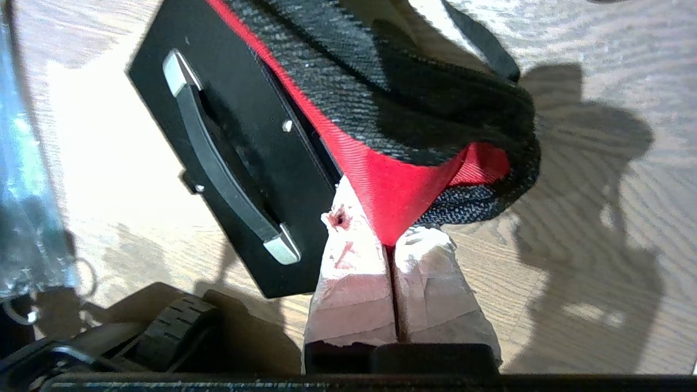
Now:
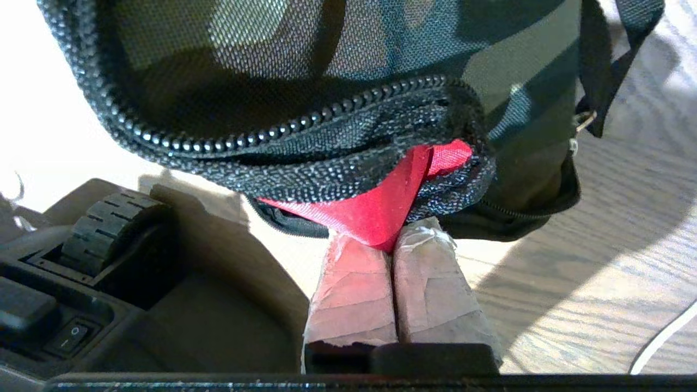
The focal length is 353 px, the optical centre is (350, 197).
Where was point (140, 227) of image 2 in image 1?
[198, 329]
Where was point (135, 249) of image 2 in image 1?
[193, 348]
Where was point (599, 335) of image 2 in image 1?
out of view
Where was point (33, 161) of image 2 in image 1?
[111, 267]
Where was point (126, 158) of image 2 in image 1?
[189, 268]
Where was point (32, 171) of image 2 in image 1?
[108, 275]
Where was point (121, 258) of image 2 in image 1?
[182, 356]
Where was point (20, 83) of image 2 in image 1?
[119, 209]
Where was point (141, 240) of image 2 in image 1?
[197, 340]
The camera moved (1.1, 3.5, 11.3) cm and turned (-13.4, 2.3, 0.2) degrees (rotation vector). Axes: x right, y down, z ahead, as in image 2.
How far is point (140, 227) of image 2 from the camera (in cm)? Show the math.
Same point in image 1: (198, 329)
Lens distortion: small
With the camera's turn undone = (198, 329) rotated by (13.4, -2.3, -0.2) degrees = (190, 243)
Shift in x = 190 - 140 = 50 px
Pixels from centre = 190 - 350 = -160 px
Depth = (focal length × move right - pixels from centre × move ahead) / shift = (353 × 1.1 - (-160) × 11.3) / 50 = (388.3 - (-1808)) / 50 = 2196.3 / 50 = 43.9 cm
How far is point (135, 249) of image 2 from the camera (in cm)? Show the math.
Same point in image 1: (193, 348)
Lens distortion: small
With the camera's turn undone = (193, 348) rotated by (13.4, -2.3, -0.2) degrees = (187, 260)
Shift in x = 187 - 135 = 52 px
Pixels from centre = 187 - 350 = -163 px
Depth = (focal length × move right - pixels from centre × move ahead) / shift = (353 × 1.1 - (-163) × 11.3) / 52 = (388.3 - (-1841.9)) / 52 = 2230.2 / 52 = 42.9 cm
